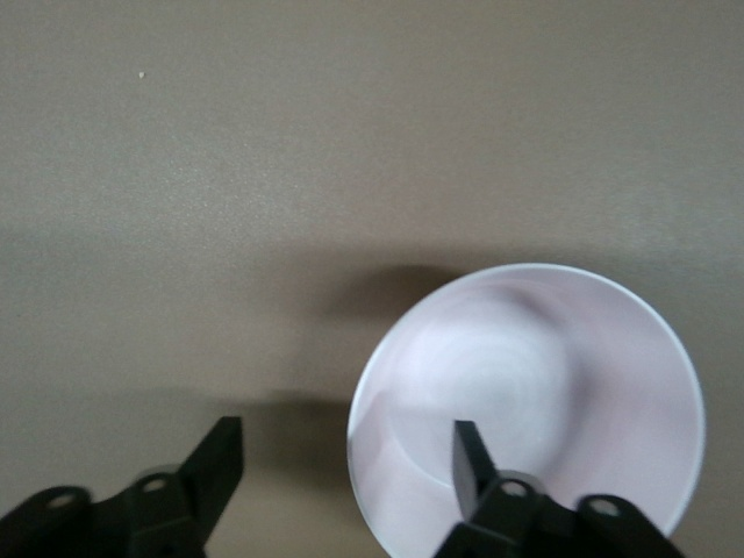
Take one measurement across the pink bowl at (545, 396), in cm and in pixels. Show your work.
Physical size ≈ 12.1 cm
Edge pixels: (347, 422), (702, 389)
Size in pixels = sqrt((702 - 347)^2 + (422 - 389)^2) = 357 px
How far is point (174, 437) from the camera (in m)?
0.187
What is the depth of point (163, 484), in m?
0.111
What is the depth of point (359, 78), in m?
0.177
